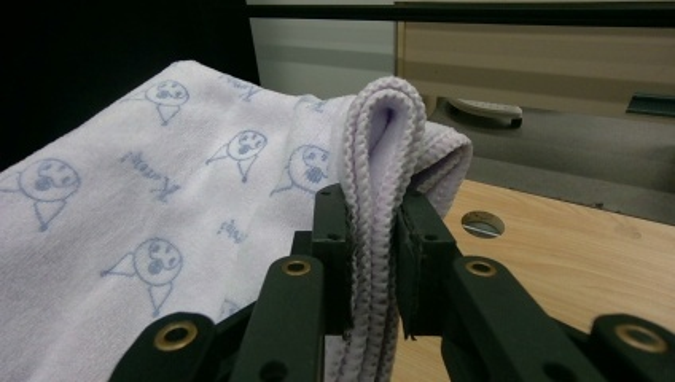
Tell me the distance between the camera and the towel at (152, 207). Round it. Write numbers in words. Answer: Thirteen centimetres.
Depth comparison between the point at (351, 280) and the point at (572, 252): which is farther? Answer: The point at (572, 252).
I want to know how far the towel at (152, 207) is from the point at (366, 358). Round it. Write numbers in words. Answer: Nine centimetres.
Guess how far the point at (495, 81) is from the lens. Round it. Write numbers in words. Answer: One hundred twenty-eight centimetres.
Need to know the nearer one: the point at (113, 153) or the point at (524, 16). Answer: The point at (113, 153).
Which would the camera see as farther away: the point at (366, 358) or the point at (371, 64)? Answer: The point at (371, 64).
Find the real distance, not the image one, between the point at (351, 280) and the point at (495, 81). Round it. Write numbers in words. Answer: One hundred forty centimetres.
